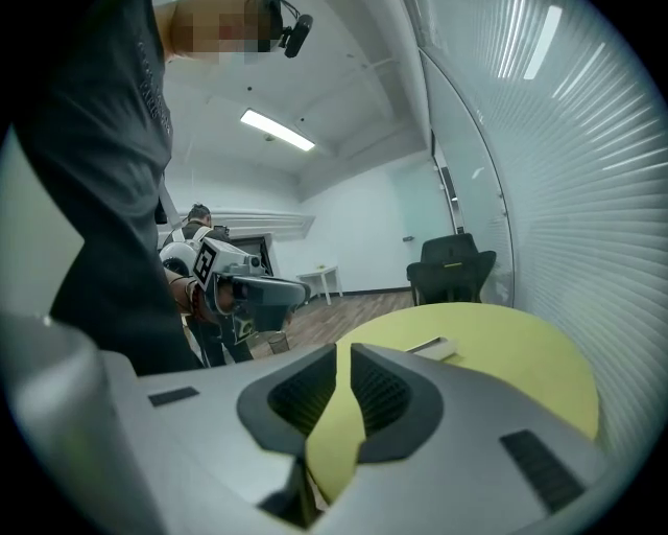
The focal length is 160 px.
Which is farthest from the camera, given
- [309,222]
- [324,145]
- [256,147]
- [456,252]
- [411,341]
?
[309,222]

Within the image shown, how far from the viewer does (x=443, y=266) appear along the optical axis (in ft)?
2.54

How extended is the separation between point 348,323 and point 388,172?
2792 millimetres

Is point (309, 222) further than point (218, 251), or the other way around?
point (309, 222)

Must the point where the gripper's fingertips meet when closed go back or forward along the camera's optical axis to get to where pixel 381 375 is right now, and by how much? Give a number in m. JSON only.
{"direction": "back", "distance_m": 0.035}

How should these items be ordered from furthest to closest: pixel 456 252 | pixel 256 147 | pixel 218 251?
1. pixel 256 147
2. pixel 456 252
3. pixel 218 251

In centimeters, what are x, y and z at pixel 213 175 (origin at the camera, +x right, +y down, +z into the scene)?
(-222.4, -162.4, 209.9)

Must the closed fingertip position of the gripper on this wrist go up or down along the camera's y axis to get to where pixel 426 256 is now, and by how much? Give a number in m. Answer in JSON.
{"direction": "up", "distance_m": 0.115}

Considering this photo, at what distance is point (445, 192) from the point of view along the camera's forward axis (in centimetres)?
223.3

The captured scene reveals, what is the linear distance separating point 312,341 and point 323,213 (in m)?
2.74

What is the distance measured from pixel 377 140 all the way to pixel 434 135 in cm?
135.8

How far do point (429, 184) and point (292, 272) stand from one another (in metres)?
3.34

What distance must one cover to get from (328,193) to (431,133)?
237.5 cm

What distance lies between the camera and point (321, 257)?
3.84 meters

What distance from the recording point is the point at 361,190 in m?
2.99

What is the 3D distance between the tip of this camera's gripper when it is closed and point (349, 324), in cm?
235.7

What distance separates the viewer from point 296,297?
190 millimetres

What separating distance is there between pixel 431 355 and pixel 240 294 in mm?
465

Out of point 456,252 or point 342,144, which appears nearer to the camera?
point 456,252

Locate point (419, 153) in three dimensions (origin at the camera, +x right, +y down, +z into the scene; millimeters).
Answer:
(1438, -2047, 2280)

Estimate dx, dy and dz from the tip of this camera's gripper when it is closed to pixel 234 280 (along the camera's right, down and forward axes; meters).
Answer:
(-0.134, -0.034, 0.081)

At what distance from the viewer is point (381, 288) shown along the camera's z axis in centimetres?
320.4

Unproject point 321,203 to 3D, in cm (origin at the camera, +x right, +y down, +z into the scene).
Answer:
(-40.3, -149.4, 352.2)

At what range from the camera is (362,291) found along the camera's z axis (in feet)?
11.31

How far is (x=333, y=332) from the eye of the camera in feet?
7.08

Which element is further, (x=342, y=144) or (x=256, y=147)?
(x=342, y=144)

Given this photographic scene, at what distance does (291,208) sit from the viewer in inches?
141.12
